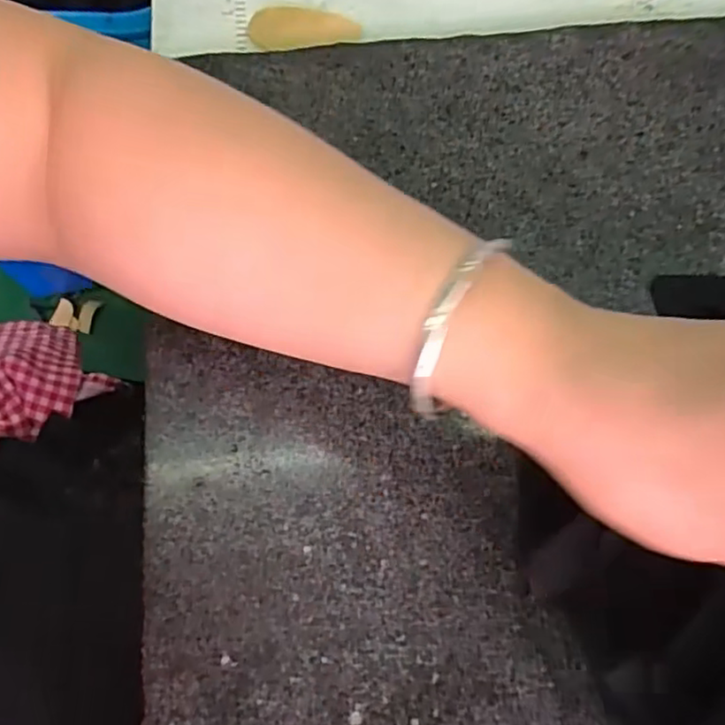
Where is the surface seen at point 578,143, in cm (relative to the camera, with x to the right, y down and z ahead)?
(11.5, -11.8, 35.9)

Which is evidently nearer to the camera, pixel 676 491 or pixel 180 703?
pixel 676 491

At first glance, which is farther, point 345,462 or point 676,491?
point 345,462

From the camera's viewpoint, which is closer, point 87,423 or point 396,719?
point 396,719

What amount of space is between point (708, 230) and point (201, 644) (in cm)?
31.8

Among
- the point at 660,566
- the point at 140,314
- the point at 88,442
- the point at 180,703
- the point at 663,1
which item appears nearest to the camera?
the point at 660,566

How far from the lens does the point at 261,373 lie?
30.4 cm

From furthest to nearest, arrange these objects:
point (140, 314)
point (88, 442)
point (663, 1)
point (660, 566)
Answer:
point (140, 314) > point (663, 1) > point (88, 442) > point (660, 566)

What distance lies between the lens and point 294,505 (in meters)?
0.287

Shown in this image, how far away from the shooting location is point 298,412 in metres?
0.300

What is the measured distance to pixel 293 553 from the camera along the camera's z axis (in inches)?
11.08

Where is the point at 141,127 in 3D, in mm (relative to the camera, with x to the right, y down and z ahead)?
(-75, -79, 213)

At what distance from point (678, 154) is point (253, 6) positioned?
0.856ft

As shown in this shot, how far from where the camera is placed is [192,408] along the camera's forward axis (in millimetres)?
296

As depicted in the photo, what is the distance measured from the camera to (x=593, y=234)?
0.344 metres

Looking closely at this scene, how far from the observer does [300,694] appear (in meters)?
0.265

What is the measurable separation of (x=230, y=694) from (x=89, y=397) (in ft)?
0.703

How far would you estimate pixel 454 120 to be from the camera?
1.170 feet

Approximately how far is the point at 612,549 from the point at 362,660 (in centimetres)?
11.0

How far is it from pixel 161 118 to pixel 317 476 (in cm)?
16.1

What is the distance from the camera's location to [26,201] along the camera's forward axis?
214mm

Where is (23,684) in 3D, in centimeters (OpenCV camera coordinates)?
(-17.7, 16.8, 33.1)

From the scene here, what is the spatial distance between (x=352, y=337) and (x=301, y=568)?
0.390ft
